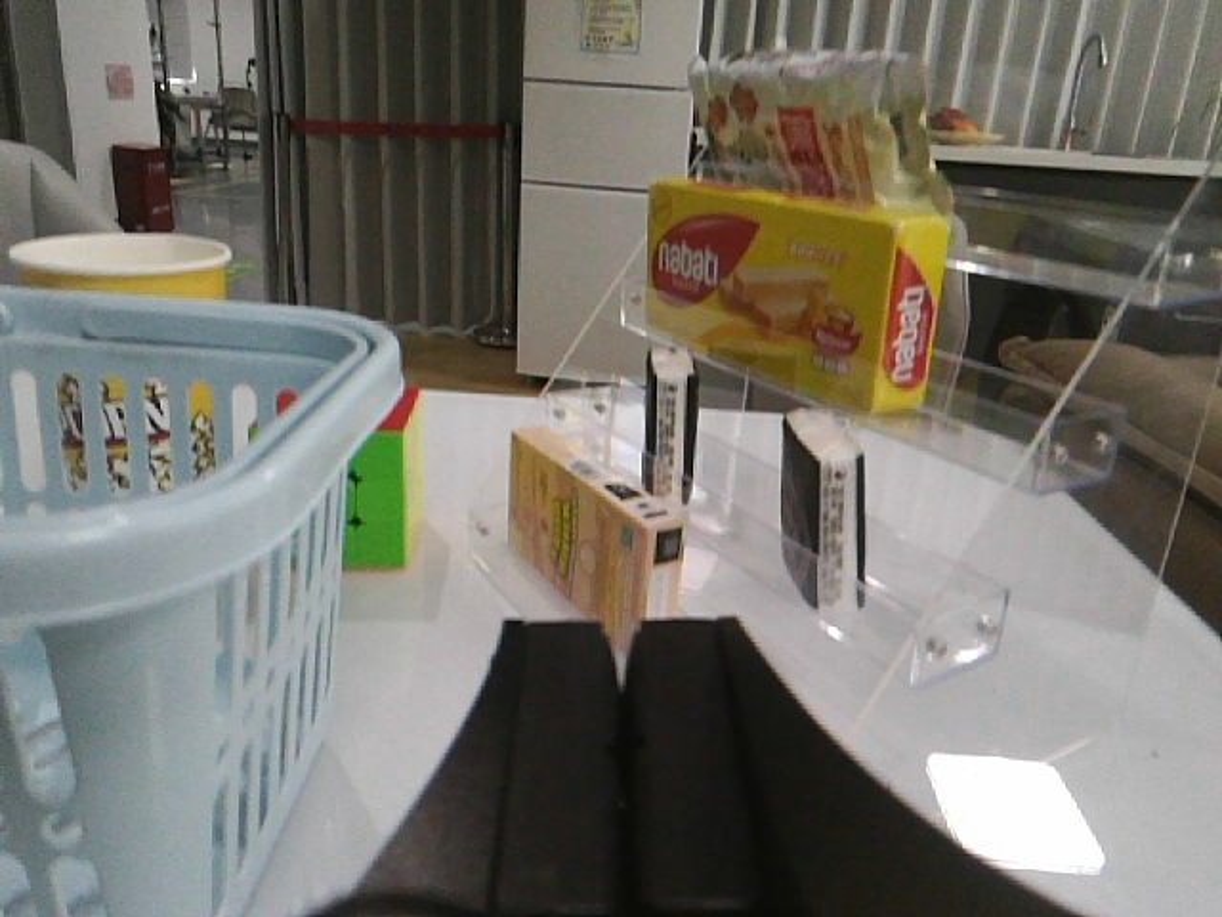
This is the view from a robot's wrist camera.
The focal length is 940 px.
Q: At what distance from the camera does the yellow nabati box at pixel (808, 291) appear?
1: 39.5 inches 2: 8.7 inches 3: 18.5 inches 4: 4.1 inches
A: 3: 18.5 inches
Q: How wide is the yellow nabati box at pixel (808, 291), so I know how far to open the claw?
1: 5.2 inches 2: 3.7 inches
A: 2: 3.7 inches
